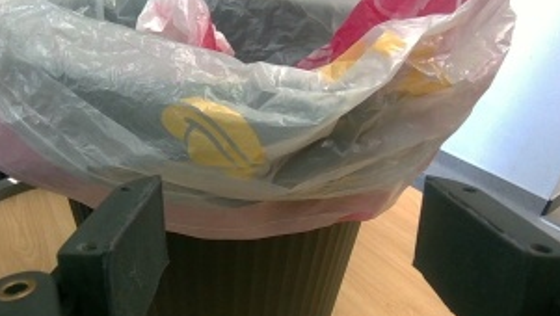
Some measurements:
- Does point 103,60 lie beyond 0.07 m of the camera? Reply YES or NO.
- YES
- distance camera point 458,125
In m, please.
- Estimated at 0.224 m.
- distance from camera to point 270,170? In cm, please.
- It's roughly 15.9 cm from the lens.
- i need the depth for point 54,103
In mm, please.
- The depth is 160 mm.
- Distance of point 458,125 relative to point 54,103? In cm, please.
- ~19.7 cm
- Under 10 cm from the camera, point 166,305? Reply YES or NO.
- NO
